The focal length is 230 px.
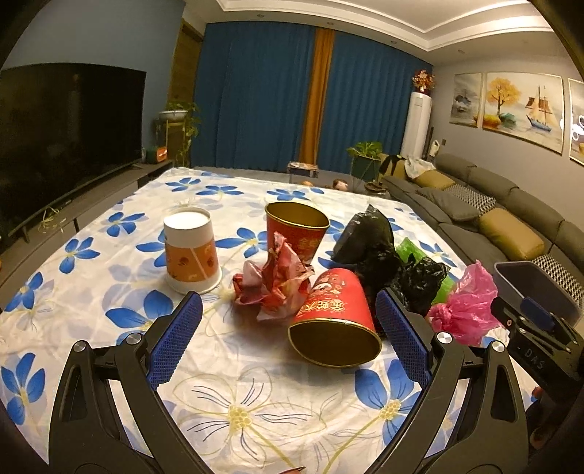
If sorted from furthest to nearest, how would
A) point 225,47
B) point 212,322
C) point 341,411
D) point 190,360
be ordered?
point 225,47 > point 212,322 > point 190,360 > point 341,411

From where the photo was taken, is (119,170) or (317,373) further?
(119,170)

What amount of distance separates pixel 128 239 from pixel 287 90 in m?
3.235

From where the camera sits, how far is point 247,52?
2441 mm

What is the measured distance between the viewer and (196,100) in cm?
275.1

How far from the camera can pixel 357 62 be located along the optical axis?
2497 mm

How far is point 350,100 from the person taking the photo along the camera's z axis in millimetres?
2818

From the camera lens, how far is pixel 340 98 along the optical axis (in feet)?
9.217

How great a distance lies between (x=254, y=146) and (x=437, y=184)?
2.567 m

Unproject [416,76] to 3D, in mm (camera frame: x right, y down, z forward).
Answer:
(1968, -2408, 2381)

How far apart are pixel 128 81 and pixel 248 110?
2.025 metres

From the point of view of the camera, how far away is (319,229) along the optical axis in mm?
239

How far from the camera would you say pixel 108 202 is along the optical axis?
1053 millimetres

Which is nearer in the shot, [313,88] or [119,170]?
[119,170]

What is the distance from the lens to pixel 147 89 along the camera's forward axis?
155.4 centimetres

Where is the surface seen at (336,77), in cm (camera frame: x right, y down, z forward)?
(69.8, -227.9, 265.3)

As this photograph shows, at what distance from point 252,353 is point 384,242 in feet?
0.738

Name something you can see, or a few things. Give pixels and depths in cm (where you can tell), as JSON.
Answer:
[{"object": "television", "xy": [66, 135]}, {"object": "crumpled red wrapper", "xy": [277, 284], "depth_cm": 18.6}, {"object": "upright red cup", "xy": [296, 230], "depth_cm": 23.7}, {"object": "tipped red cup", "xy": [334, 321], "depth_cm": 15.4}]
